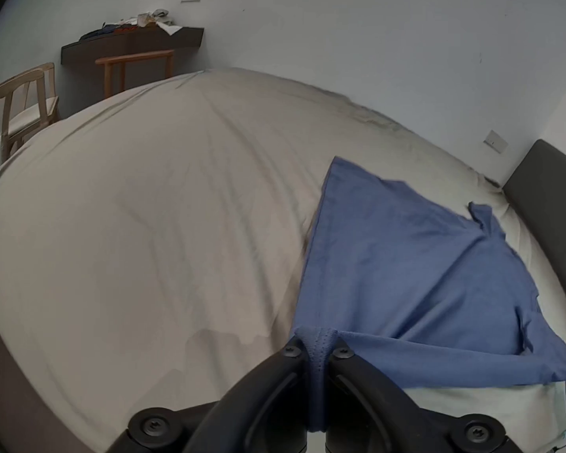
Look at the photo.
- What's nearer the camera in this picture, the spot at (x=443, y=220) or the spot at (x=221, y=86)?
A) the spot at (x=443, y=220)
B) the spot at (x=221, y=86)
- A
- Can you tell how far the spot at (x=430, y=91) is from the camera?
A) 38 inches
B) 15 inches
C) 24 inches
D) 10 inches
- A
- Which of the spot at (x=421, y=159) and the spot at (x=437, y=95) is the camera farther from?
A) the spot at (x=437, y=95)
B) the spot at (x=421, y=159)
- A
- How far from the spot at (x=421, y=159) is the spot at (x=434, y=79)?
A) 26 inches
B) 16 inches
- A
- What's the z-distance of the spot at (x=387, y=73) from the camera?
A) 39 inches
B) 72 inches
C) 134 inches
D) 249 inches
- A
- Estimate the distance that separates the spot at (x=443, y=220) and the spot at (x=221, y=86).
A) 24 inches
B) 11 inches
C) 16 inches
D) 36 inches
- D
